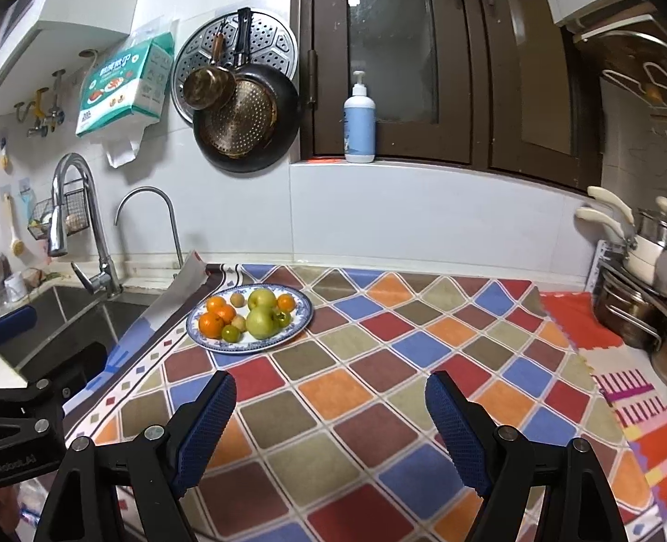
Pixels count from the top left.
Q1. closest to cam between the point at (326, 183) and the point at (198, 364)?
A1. the point at (198, 364)

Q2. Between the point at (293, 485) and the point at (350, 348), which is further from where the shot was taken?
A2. I think the point at (350, 348).

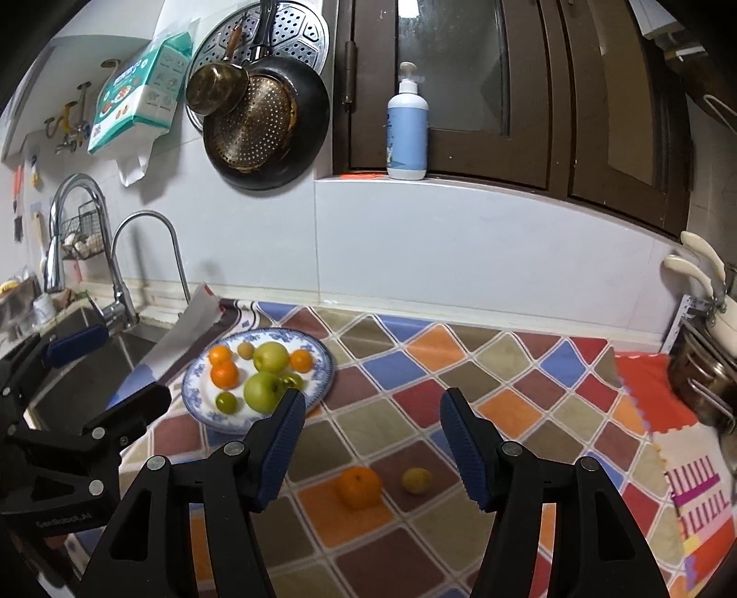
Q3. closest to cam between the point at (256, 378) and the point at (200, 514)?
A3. the point at (200, 514)

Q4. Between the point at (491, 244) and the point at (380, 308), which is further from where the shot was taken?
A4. I think the point at (380, 308).

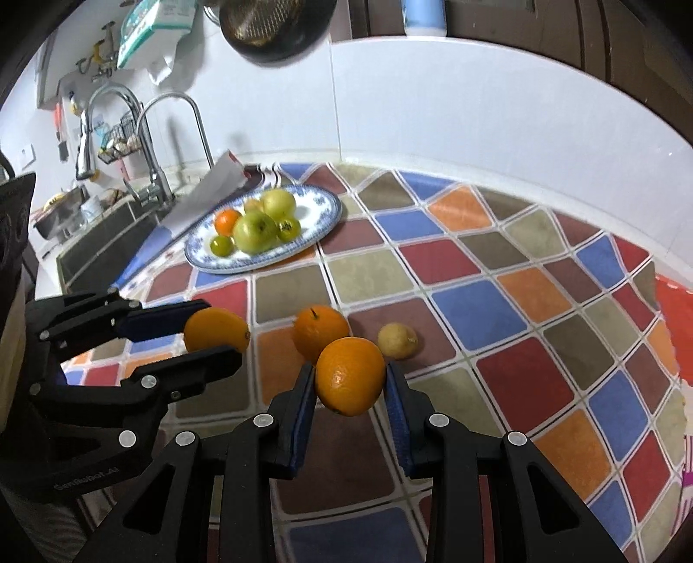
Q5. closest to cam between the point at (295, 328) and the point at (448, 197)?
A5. the point at (295, 328)

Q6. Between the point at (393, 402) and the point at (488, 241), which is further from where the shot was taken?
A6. I think the point at (488, 241).

